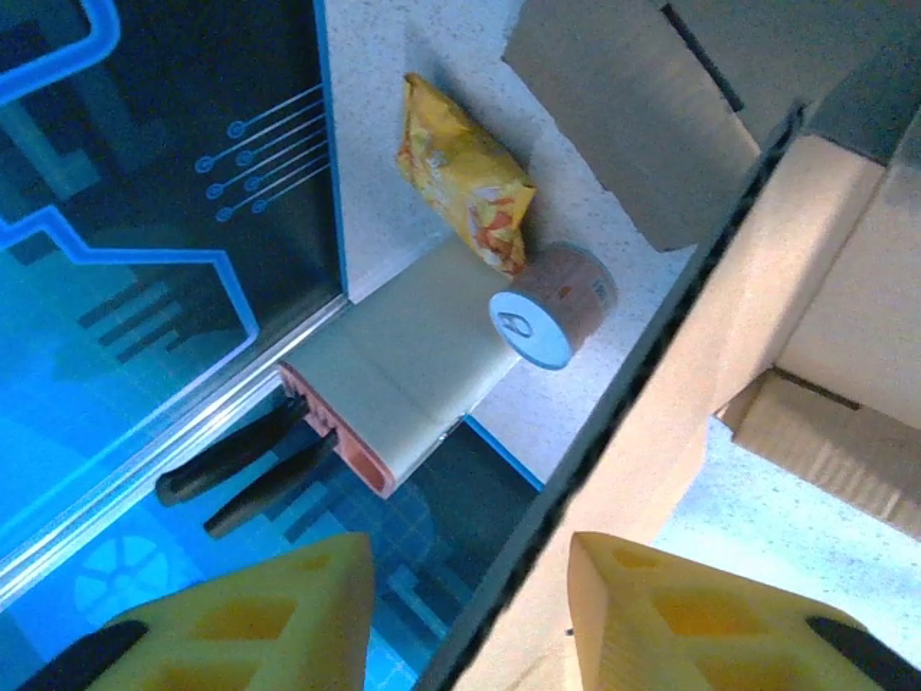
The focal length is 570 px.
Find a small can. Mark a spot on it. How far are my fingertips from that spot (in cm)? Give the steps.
Where the fingertips would meet: pixel (471, 560), depth: about 9.3 cm
Small can: pixel (554, 310), depth: about 38.8 cm
Ahead = object depth - fingertip depth = 38.8 - 9.3 = 29.5 cm
Right of the fingertips: about 6.2 cm
Down from the fingertips: about -6.3 cm
Straight-line distance = sqrt(ahead^2 + right^2 + down^2) = sqrt(29.5^2 + 6.2^2 + (-6.3)^2) = 30.8 cm
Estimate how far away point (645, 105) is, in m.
0.298
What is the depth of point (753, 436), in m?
0.339
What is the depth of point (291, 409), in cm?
45.1
